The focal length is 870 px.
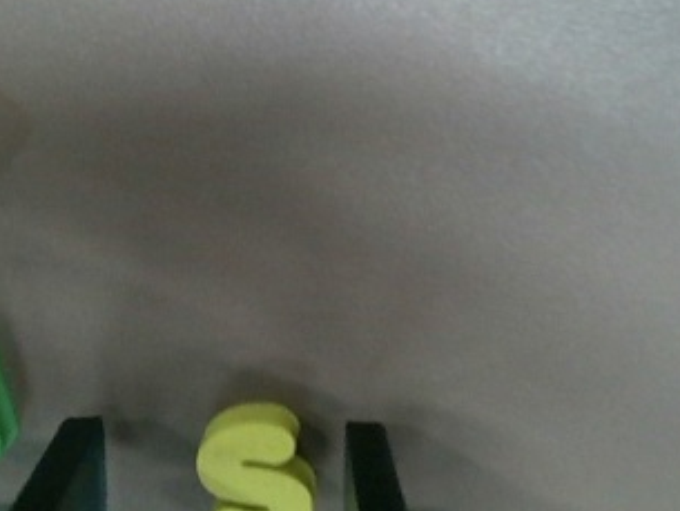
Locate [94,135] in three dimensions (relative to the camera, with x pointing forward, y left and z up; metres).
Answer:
(0.149, 0.043, 0.021)

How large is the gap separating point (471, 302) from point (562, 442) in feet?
0.106

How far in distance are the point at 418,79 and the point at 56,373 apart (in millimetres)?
86

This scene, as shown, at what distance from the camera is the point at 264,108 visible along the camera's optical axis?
14.8 cm

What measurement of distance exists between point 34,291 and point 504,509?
0.318 feet

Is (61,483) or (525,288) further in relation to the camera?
(525,288)

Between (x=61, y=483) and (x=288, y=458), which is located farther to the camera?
(x=288, y=458)

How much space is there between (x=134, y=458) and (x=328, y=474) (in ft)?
0.121

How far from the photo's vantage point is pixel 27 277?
156mm

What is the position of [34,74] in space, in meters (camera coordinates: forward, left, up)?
(0.146, 0.054, 0.032)

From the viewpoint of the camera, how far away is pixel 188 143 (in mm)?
150

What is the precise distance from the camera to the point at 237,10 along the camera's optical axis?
5.66 inches

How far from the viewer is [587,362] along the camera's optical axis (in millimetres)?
162

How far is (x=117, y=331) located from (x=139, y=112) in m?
0.041

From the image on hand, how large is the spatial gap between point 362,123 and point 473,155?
20 millimetres

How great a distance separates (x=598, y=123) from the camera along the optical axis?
0.150 m

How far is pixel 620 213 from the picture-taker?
0.508ft

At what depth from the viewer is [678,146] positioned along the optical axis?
0.498ft

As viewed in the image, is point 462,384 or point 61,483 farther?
point 462,384

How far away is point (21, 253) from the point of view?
0.155m

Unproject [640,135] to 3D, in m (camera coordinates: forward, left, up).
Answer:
(0.151, -0.052, 0.021)
